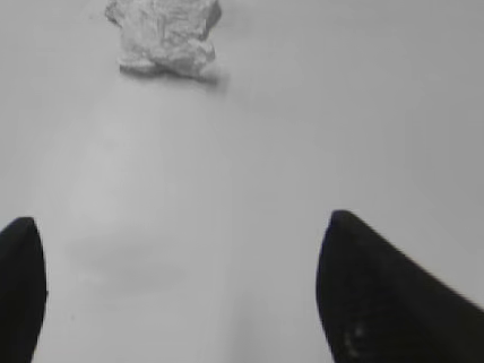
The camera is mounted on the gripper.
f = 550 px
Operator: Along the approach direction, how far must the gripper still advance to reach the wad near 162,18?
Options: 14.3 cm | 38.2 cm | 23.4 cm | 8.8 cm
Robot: 23.4 cm
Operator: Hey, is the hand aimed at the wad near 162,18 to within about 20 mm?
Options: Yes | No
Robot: Yes
